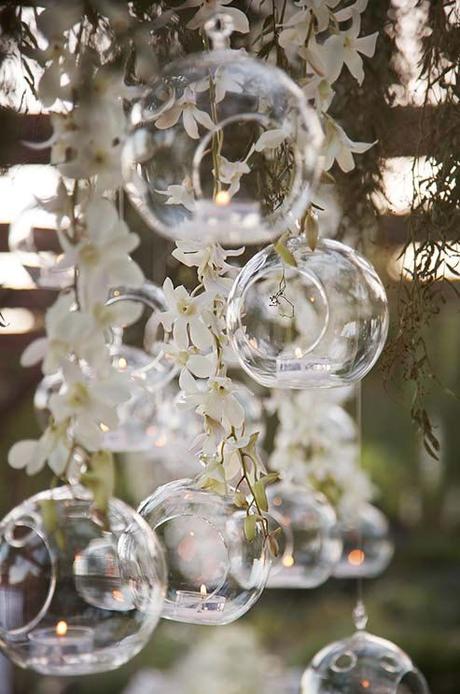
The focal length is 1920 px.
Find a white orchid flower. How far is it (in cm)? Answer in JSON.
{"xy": [103, 251], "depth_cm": 112.4}
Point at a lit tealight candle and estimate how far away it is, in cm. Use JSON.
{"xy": [61, 642], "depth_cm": 111.9}
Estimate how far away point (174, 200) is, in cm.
114.7
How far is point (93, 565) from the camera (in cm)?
114.1
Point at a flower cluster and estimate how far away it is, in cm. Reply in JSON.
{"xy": [81, 255], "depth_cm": 112.9}
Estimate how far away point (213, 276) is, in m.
1.41
